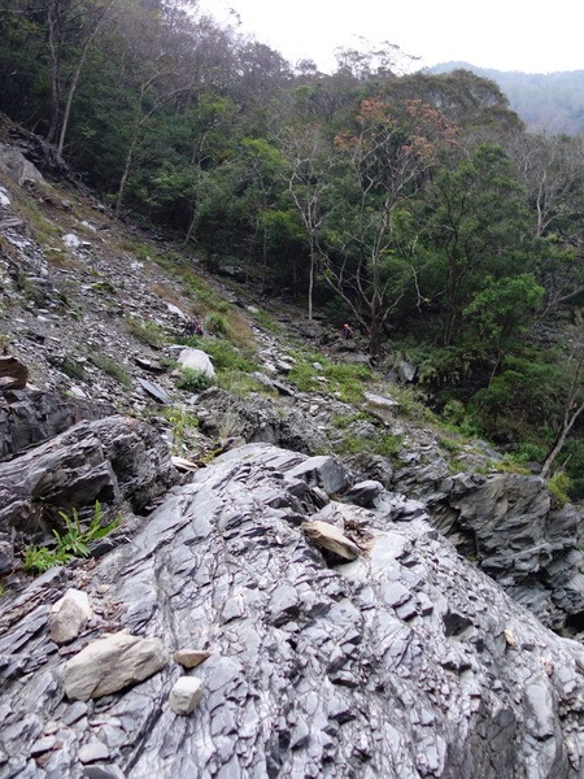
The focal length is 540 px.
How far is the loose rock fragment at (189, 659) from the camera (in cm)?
281.2
